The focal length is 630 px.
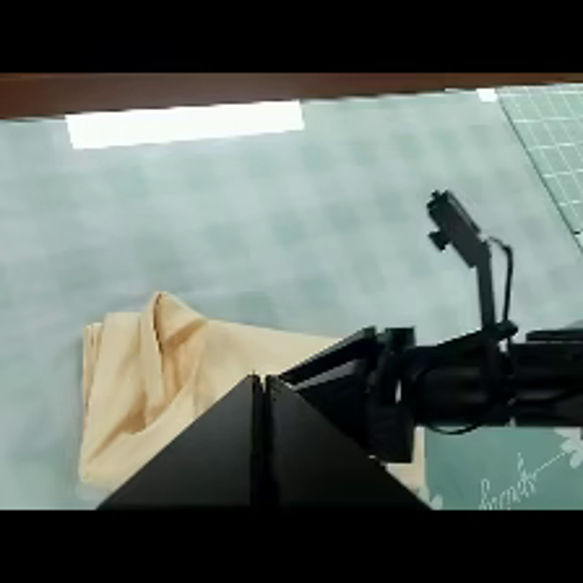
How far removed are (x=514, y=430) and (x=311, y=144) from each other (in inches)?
16.06

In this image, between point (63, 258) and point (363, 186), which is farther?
point (363, 186)

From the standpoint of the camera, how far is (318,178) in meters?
0.728

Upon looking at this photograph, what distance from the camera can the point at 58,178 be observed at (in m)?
0.578

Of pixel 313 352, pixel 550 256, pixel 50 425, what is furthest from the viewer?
pixel 550 256

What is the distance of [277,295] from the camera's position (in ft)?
2.093

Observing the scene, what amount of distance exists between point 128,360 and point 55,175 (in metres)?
0.188

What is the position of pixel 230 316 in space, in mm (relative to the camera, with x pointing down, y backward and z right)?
(14, -604, -40)

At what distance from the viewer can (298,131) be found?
741mm

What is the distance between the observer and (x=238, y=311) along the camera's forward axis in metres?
0.610

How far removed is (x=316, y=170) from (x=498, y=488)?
408mm

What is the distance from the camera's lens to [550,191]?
92.5cm

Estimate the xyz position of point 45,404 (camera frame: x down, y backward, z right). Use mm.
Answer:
(82, -496, -179)

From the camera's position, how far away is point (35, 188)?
1.849ft

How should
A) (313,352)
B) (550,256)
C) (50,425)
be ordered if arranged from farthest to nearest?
(550,256) → (313,352) → (50,425)

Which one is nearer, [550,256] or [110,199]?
[110,199]

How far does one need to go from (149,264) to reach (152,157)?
12.1cm

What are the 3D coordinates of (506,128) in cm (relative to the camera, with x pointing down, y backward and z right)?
(-26.1, -94.2, 35.4)

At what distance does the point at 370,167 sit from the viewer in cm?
77.4

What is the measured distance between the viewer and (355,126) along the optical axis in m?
0.791

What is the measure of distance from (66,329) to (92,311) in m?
0.028

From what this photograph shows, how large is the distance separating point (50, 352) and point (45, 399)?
3.9cm
